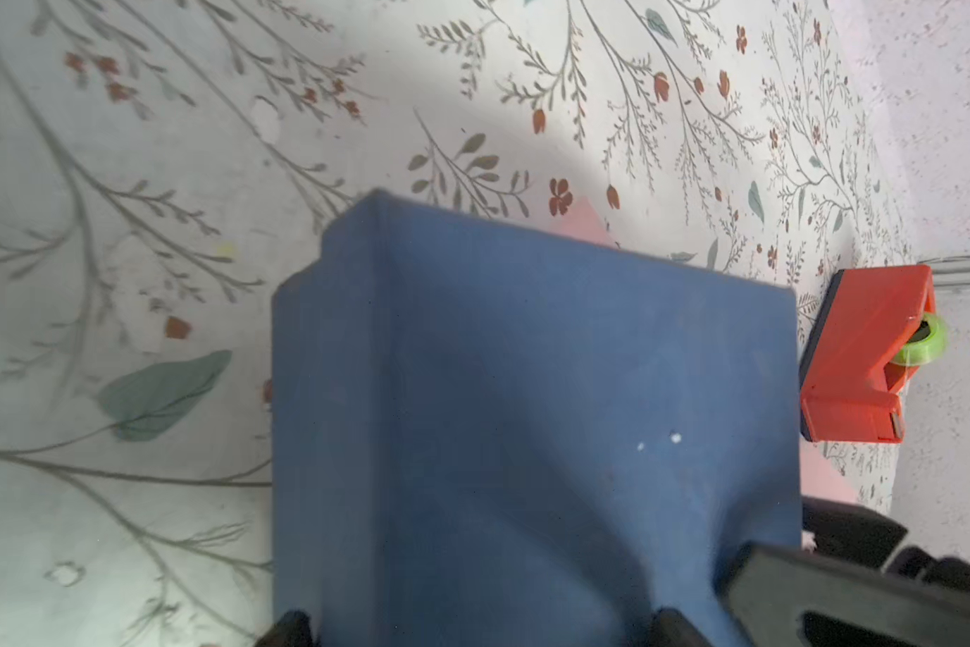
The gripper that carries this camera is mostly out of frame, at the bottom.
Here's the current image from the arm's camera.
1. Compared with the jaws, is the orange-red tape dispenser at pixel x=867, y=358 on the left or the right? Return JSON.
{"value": "right"}
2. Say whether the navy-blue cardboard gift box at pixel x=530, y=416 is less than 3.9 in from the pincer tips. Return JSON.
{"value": true}
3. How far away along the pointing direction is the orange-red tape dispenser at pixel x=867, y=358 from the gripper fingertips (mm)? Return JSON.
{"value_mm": 286}
